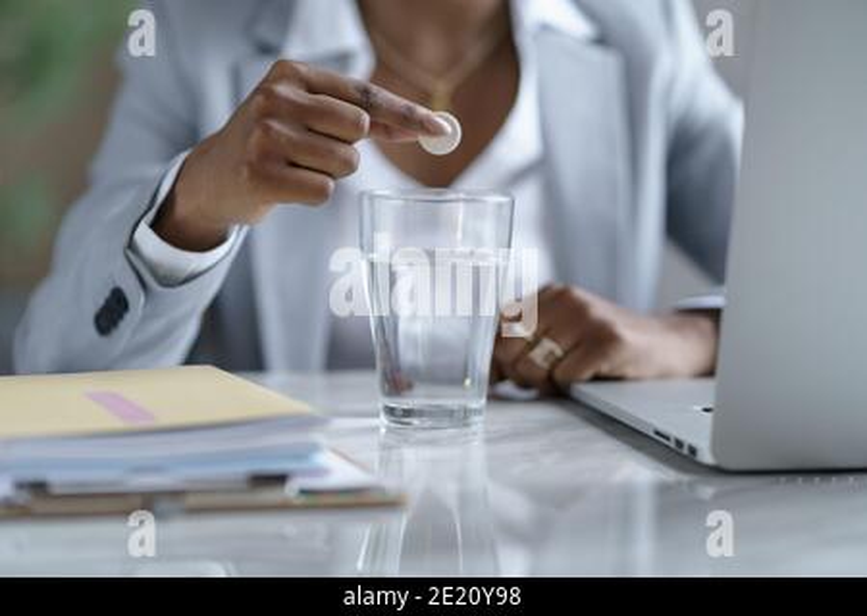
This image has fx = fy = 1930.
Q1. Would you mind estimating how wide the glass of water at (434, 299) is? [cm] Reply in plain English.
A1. The true width of the glass of water at (434, 299) is 6.9 cm.

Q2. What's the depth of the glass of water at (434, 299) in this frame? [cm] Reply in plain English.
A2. In this image, the depth of the glass of water at (434, 299) is roughly 100.7 cm.

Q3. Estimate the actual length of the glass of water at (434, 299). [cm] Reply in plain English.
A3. The true length of the glass of water at (434, 299), not its pixel size, is 12.3 cm.

